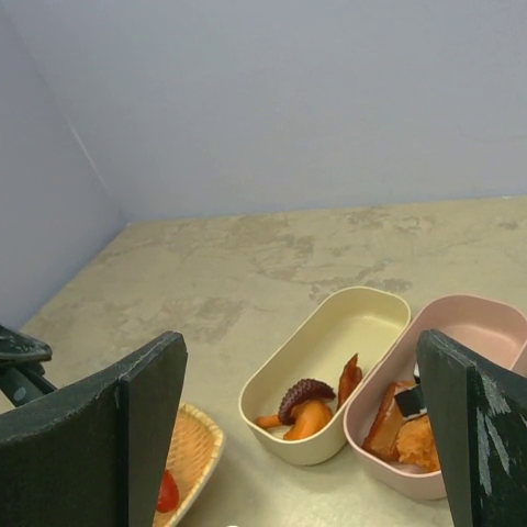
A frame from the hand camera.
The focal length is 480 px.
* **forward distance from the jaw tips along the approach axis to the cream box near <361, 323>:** 23.1 cm
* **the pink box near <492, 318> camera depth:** 44.6 cm
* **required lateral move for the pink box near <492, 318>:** right
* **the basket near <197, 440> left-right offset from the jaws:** left by 9.5 cm
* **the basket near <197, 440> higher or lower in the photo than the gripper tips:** lower
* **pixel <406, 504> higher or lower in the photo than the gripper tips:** lower
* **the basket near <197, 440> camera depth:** 41.8 cm
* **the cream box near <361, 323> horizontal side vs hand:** right
